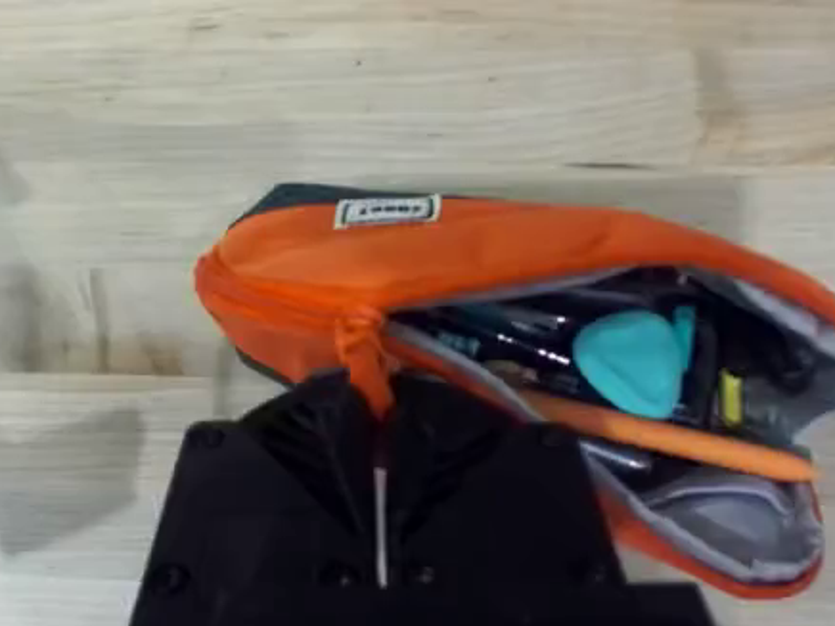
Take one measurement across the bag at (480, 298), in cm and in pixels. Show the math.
Physical size ≈ 21.6 cm
Edge pixels: (267, 197), (807, 453)
Size in the image = √((807 - 267)² + (453 - 197)²) = 598 px
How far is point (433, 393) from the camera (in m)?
0.163
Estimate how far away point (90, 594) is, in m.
0.311
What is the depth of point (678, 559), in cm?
20.5
